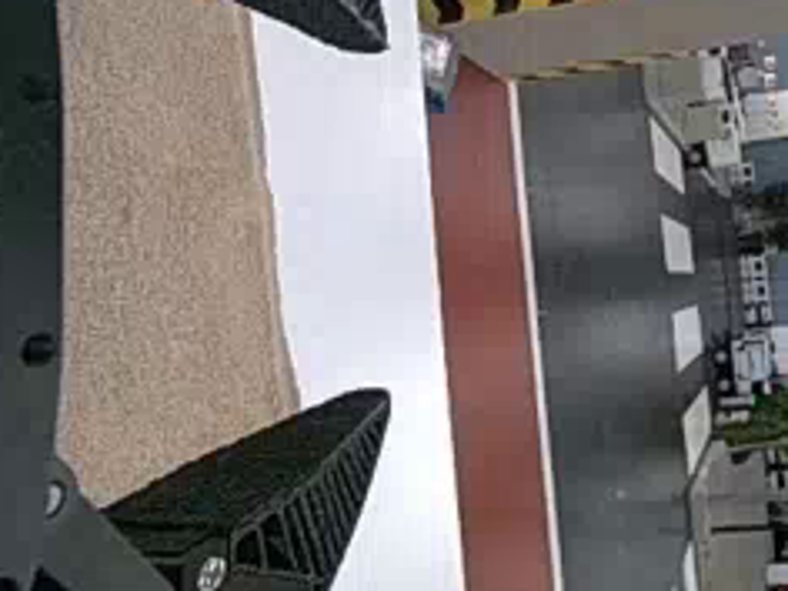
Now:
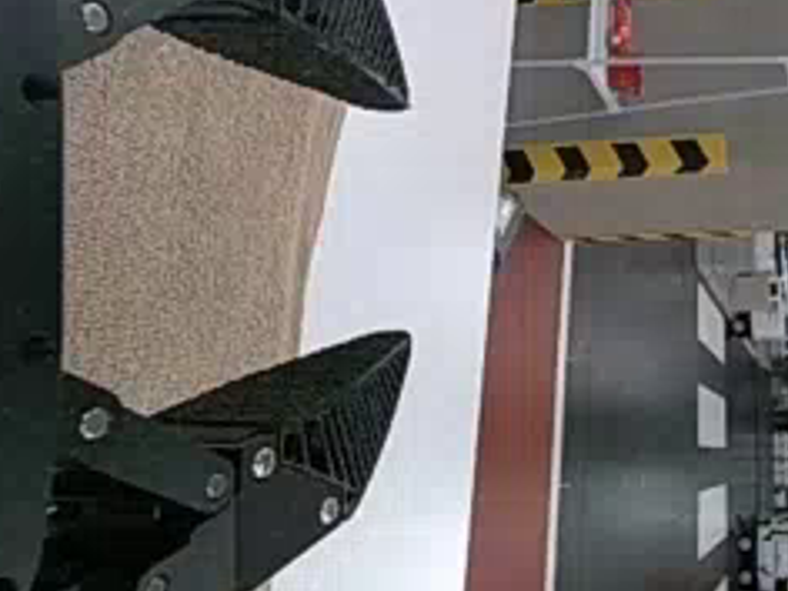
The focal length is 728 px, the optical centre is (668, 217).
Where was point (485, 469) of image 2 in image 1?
[463, 302]
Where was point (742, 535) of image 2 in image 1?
[718, 349]
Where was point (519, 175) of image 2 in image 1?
[449, 15]
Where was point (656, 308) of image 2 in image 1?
[609, 144]
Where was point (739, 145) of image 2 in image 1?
out of view
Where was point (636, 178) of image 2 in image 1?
[567, 5]
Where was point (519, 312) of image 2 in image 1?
[472, 155]
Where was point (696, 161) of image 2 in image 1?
out of view
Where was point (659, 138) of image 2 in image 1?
out of view
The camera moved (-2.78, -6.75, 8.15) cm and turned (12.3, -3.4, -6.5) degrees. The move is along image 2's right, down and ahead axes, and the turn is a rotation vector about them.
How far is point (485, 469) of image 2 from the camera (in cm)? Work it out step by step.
In image 1: (463, 302)
Lens distortion: small
Without the rotation = (463, 302) rotated by (-12.3, 3.4, 6.5) degrees = (483, 441)
Parallax in y = 441 - 469 = -28 px
Pixels from centre = 441 - 217 = 224 px
Depth = (focal length * move down - pixels from centre * move ahead) / parallax = (728 * (-6.75) - 224 * 8.15) / (-28) = (-4914 - 1825.6) / (-28) = -6739.6 / (-28) = 240.7 cm
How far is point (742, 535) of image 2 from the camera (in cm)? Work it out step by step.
In image 1: (718, 349)
Lens distortion: small
Without the rotation = (718, 349) rotated by (-12.3, 3.4, 6.5) degrees = (741, 529)
Parallax in y = 529 - 535 = -6 px, too small to triangulate
Estimated depth: about 918.0 cm
